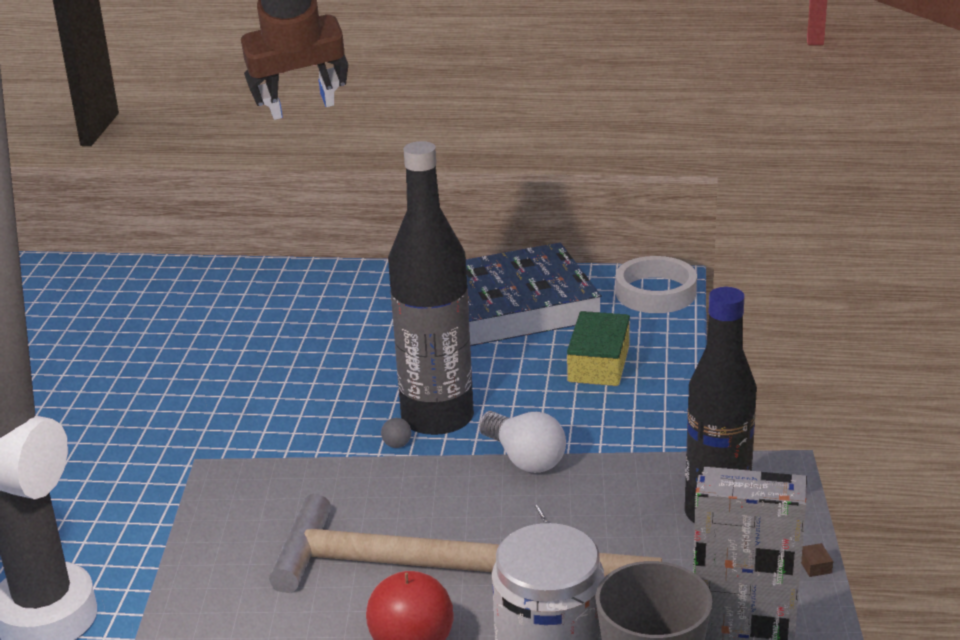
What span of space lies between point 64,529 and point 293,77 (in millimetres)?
3160

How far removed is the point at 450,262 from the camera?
4.794ft

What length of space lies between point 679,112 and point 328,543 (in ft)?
9.62

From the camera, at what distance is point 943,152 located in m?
3.83

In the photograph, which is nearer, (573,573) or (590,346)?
(573,573)

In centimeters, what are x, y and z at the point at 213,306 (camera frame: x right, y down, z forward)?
(-31.5, -1.6, 179.7)

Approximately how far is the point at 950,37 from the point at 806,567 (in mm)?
3532

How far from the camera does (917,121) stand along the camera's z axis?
4.00m

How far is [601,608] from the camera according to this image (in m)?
1.15

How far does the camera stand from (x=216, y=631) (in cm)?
130.6

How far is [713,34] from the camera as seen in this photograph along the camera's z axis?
4.63 metres

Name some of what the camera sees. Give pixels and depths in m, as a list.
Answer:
- bottle (720, 397): 1.326 m
- block (816, 560): 1.333 m

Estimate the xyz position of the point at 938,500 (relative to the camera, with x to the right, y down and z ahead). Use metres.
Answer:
(0.788, 0.310, 2.615)

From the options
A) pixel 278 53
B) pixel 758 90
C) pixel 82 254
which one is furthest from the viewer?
pixel 758 90

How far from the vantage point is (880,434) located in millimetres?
2790

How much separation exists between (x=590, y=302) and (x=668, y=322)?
0.09m

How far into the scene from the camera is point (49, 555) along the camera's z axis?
4.177ft

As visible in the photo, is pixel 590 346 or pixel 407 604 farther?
pixel 590 346
